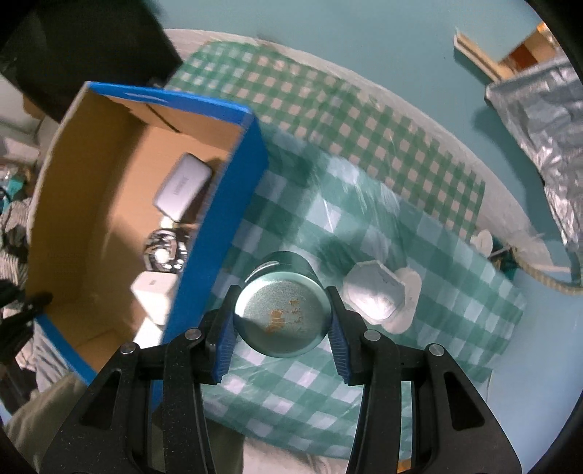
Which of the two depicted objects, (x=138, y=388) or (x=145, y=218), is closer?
(x=138, y=388)

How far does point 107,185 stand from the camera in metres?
0.247

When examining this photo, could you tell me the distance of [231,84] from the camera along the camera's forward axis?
60.0cm

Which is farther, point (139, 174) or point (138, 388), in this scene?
point (139, 174)

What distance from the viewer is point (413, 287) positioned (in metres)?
0.207

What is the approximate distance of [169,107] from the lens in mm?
154

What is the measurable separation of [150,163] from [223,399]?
0.328 m

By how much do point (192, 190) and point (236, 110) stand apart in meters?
0.100

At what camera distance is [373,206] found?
23.5 centimetres

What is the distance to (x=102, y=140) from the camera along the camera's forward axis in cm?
20.7

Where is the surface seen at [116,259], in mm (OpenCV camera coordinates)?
(-228, 31, 246)

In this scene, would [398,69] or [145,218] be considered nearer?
[145,218]

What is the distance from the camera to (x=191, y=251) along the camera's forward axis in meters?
0.134

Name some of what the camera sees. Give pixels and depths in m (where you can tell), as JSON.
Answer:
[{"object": "teal metal cylindrical tin", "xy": [282, 314], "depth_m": 0.093}, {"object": "crumpled white face mask", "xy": [379, 295], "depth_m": 0.199}, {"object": "silvery foil bag", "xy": [539, 120]}]

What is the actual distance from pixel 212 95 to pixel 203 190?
587 millimetres

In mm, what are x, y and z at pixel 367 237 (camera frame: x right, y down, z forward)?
(94, 2, 235)

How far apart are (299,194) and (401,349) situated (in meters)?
0.193

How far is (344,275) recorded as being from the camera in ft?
0.776
